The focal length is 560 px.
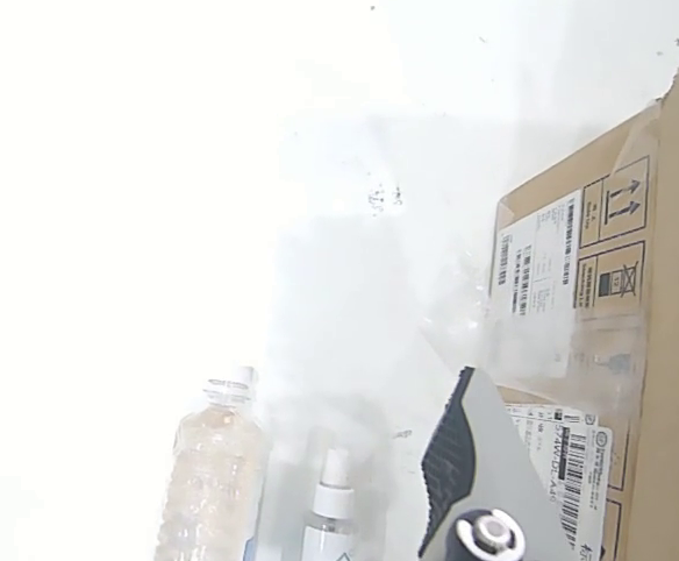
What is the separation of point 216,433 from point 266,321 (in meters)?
0.089

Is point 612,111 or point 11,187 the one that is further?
point 612,111

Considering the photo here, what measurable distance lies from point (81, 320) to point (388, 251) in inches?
8.87

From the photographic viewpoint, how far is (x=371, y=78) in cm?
43.7

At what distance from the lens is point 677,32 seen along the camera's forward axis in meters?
0.486

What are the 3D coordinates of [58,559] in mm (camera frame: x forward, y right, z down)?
(346, -195, 200)

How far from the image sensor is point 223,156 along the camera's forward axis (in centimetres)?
40.9

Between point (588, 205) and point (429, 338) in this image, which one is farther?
point (429, 338)

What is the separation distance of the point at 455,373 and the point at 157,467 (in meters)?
0.220

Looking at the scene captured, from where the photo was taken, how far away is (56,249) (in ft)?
1.232

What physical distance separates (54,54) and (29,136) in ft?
0.216

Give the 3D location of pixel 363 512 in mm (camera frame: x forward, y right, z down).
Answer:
(394, 19, 163)

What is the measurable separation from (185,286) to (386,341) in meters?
0.147

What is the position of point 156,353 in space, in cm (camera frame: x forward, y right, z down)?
(38.0, -12.7, 5.0)

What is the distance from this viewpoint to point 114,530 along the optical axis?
1.171 ft

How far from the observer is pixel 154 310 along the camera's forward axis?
384 mm

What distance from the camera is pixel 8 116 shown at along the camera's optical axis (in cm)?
38.1

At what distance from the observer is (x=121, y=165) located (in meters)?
0.393

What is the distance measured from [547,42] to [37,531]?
51.3cm

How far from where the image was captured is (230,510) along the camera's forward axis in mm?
334
